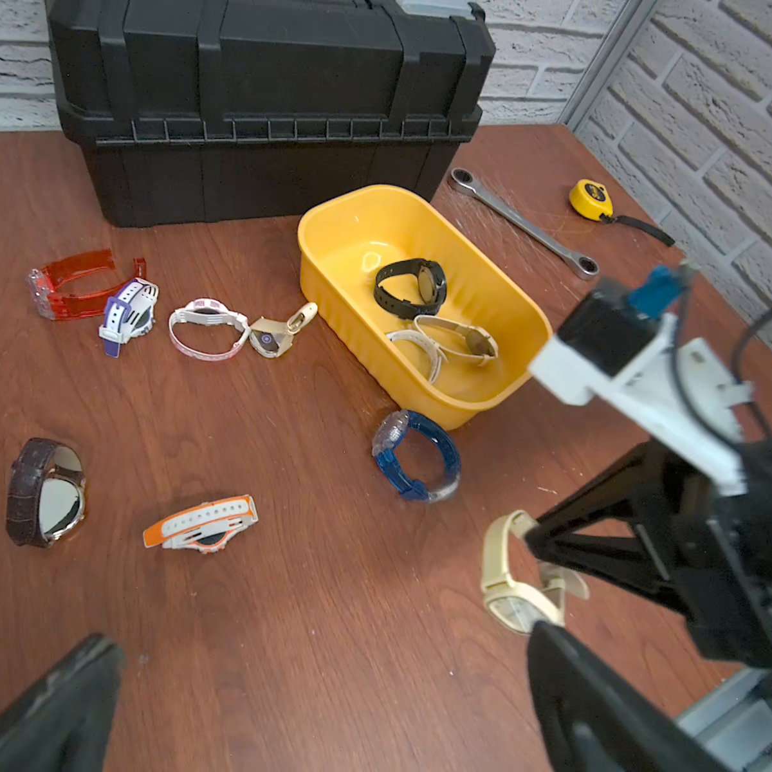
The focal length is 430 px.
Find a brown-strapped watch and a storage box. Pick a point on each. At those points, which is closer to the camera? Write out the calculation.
Brown-strapped watch: at (49, 480), depth: about 28.1 cm
Storage box: at (237, 108), depth: about 38.3 cm
Comparison: 28.1 < 38.3
Closer to the camera: brown-strapped watch
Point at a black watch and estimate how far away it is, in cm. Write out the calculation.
Pixel: (430, 277)
Edges: (374, 296), (446, 282)
Size in the image = sqrt((446 - 374)^2 + (296 - 282)^2) = 73 px
Actual size: about 7.5 cm
Distance = focal length * actual size / size in the image = 430 * 7.5 / 73 = 44.2 cm
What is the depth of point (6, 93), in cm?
48.0
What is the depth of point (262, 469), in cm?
35.2
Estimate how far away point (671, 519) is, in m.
0.183
